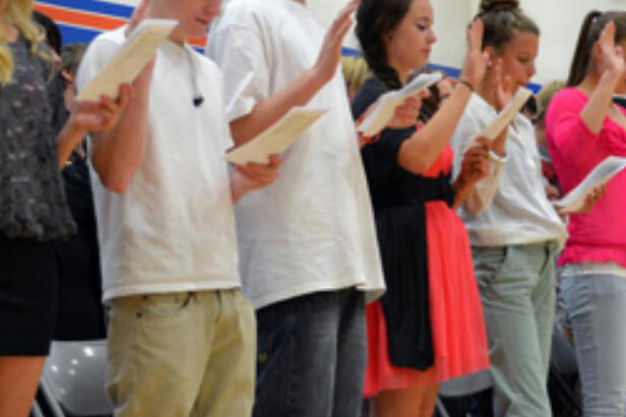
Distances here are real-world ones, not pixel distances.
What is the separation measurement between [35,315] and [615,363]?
1.90 metres

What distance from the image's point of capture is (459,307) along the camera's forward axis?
3185 mm

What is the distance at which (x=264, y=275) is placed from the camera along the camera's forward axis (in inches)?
109

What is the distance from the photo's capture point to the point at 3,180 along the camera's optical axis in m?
2.30

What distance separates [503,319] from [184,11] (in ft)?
3.99

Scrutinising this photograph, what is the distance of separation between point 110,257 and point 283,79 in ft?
1.95

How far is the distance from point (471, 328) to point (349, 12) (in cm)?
89

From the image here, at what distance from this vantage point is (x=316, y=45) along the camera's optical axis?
9.76 ft

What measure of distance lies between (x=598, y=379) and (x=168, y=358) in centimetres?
164

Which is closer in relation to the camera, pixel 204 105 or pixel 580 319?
pixel 204 105

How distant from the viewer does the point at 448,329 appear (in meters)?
3.15

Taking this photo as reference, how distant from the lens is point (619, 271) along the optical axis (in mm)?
3760

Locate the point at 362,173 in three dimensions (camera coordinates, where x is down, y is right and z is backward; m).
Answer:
(-0.07, 0.10, -2.92)

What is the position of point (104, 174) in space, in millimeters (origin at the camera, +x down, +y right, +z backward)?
(-59, -362, -2500)

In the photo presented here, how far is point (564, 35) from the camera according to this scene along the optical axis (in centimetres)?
1117

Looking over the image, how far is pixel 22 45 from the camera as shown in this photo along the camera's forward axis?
246 centimetres

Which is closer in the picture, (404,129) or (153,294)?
(153,294)

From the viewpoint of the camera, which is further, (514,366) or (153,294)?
(514,366)

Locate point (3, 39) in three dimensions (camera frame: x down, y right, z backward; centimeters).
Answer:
(-28, -51, -239)

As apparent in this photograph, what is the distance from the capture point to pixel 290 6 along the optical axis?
2981 mm

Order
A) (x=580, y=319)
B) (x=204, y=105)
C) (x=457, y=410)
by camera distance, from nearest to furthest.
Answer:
(x=204, y=105)
(x=580, y=319)
(x=457, y=410)

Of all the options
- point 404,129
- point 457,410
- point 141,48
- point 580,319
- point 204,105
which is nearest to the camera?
point 141,48

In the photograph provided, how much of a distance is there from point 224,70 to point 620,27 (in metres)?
1.48
